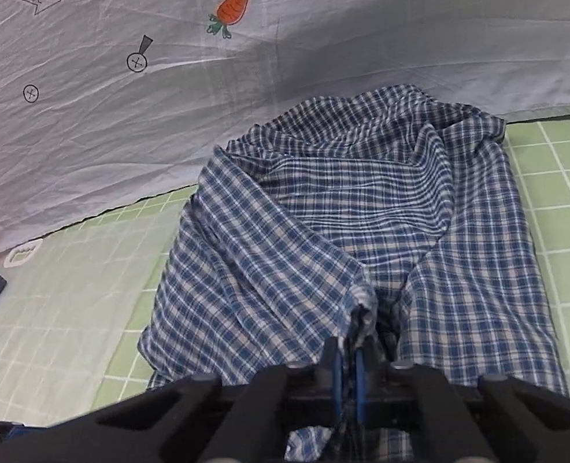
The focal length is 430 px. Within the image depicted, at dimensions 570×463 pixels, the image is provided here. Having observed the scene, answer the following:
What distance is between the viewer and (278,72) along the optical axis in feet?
1.436

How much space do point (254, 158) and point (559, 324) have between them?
11.12 inches

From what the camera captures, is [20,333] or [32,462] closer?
[32,462]

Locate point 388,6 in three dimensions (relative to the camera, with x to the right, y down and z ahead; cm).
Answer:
(8.9, -21.1, 35.6)

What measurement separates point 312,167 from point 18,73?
459 mm

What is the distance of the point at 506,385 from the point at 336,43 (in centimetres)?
38.7

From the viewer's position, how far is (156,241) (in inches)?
17.45

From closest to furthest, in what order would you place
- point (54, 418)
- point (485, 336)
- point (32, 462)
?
1. point (32, 462)
2. point (485, 336)
3. point (54, 418)

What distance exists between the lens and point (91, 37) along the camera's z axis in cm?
45.6

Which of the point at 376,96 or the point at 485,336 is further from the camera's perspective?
the point at 376,96

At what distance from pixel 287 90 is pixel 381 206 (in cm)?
19.6

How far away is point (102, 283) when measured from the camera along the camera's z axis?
424 millimetres

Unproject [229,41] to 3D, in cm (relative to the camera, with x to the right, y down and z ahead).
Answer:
(-6.4, -20.0, 42.6)

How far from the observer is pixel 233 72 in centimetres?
45.0

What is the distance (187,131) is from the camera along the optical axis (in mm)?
512

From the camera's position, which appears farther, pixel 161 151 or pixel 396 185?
pixel 161 151

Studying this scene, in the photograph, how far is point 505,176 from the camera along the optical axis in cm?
28.4

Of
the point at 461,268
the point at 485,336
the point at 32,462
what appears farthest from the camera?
the point at 461,268

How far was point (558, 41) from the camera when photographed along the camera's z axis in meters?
0.322

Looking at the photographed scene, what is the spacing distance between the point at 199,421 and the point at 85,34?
0.522 meters

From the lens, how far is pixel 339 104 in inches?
16.90

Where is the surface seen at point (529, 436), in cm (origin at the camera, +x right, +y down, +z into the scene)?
(3.9, 3.4, 5.7)

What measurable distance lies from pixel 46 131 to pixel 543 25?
2.051ft
